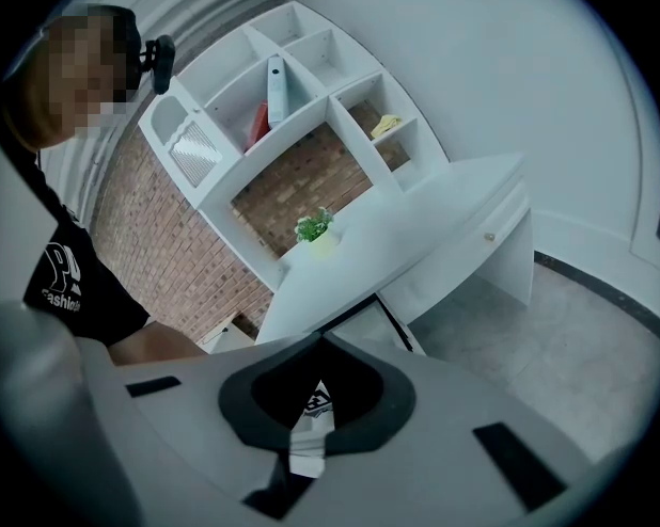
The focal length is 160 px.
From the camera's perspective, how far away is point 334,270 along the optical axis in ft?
1.66

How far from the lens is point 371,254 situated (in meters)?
0.43

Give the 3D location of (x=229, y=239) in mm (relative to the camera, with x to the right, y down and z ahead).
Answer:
(-436, -101, 622)

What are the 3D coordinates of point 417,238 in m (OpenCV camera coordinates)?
(0.204, -0.057, 0.350)

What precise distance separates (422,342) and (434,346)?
0.239 ft

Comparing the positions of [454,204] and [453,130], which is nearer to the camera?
[454,204]

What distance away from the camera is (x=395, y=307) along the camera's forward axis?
1.179 feet

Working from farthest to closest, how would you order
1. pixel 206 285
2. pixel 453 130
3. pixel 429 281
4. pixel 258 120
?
1. pixel 206 285
2. pixel 453 130
3. pixel 258 120
4. pixel 429 281

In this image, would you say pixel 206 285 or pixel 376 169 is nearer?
pixel 376 169

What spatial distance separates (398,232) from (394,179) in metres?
0.30

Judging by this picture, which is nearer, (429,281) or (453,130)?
(429,281)

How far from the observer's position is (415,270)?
32.4cm

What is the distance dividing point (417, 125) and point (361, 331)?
829 mm

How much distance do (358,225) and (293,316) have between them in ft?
1.50

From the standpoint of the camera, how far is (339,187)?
84.8 cm

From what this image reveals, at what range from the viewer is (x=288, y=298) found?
56.8 cm

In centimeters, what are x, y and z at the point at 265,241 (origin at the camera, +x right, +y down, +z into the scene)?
(-39.1, -13.1, 92.6)

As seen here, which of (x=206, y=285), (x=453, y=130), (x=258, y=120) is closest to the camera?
(x=258, y=120)

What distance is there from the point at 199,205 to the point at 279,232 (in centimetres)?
45.7

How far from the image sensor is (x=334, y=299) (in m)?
0.38

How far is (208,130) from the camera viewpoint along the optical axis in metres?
0.41

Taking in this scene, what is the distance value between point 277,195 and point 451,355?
1296 millimetres

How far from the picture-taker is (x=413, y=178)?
68.0cm
